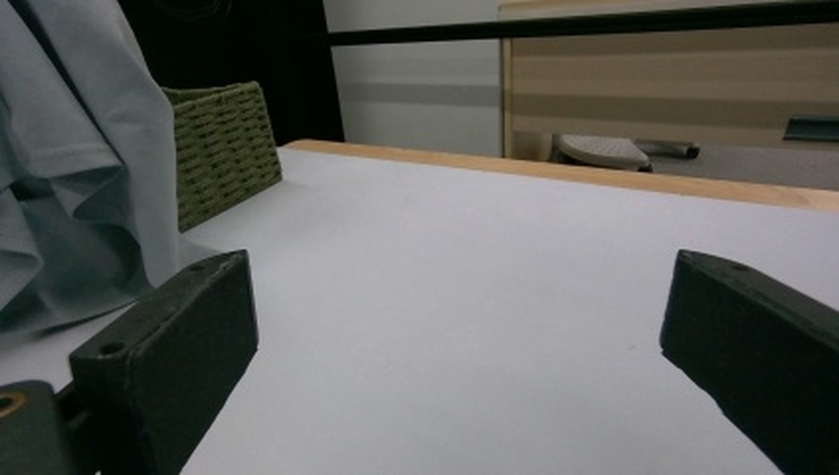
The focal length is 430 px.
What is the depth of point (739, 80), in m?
1.162
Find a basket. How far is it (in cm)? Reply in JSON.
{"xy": [228, 163], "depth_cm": 46.9}
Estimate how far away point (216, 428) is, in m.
0.226
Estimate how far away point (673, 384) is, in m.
0.221
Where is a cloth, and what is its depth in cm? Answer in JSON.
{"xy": [92, 246], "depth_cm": 32.3}
